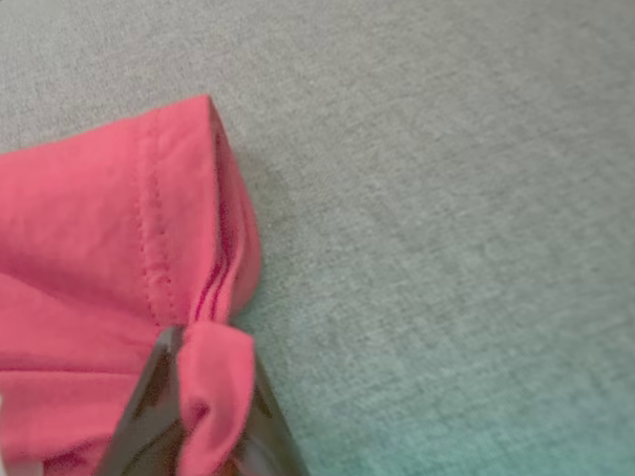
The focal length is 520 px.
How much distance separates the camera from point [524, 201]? 0.116 metres
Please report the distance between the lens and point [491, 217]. 0.114 metres
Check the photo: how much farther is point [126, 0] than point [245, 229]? 0.103 metres
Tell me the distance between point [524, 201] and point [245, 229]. 0.056 metres
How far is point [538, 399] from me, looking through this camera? 0.089 metres
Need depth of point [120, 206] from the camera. 0.099 metres
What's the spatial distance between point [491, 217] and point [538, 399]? 0.039 metres
